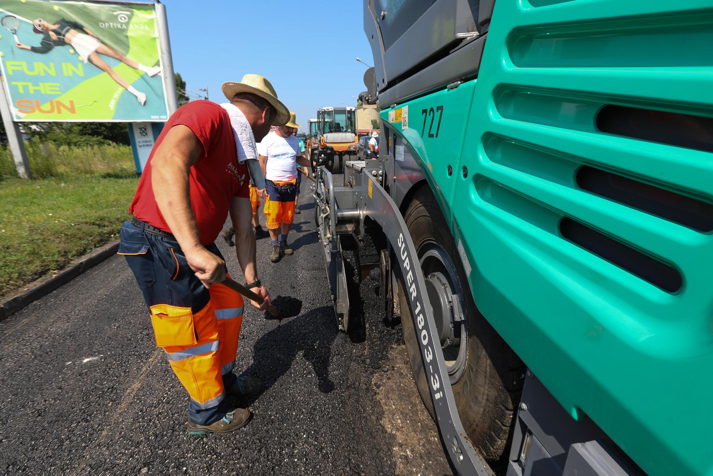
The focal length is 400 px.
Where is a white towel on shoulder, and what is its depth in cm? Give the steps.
Position in the image: (245, 143)
Edges: (230, 102), (261, 188)
Apparent size = √((261 − 230)² + (188 − 102)²) = 91 px
Real size ≈ 42.4 cm
Distance = focal length × real size ÷ apparent size = 400 × 42.4 ÷ 91 = 186.4 cm
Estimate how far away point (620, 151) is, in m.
0.821
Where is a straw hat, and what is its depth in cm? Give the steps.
Position in the image: (259, 91)
Edges: (227, 81), (293, 117)
Apparent size = √((293 − 227)² + (117 − 81)²) = 75 px
Real size ≈ 36.9 cm
Distance = focal length × real size ÷ apparent size = 400 × 36.9 ÷ 75 = 196.8 cm
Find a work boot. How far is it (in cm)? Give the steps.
Position in the image: (222, 423)
Edges: (188, 432), (252, 415)
Apparent size = √((252 − 188)² + (432 − 415)²) = 66 px
Real size ≈ 30.3 cm
Distance = focal length × real size ÷ apparent size = 400 × 30.3 ÷ 66 = 183.6 cm
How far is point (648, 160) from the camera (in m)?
0.789
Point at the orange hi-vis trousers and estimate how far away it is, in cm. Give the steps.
Position in the image: (186, 318)
Edges: (127, 221), (224, 415)
Apparent size = √((224 − 127)² + (415 − 221)²) = 217 px
Real size ≈ 90.5 cm
Distance = focal length × real size ÷ apparent size = 400 × 90.5 ÷ 217 = 166.8 cm
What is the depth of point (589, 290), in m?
0.886
